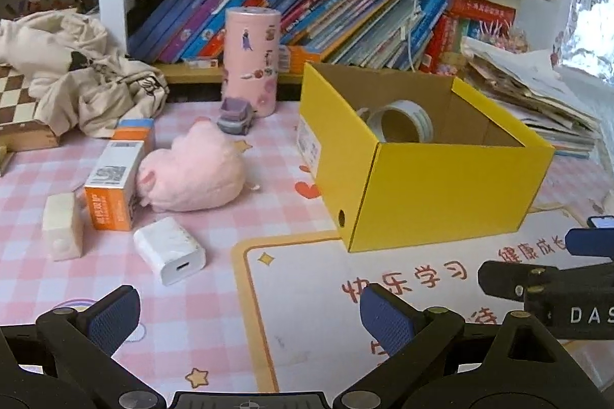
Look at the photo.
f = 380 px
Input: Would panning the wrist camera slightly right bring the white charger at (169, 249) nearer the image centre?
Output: no
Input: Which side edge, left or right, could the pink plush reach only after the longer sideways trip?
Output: right
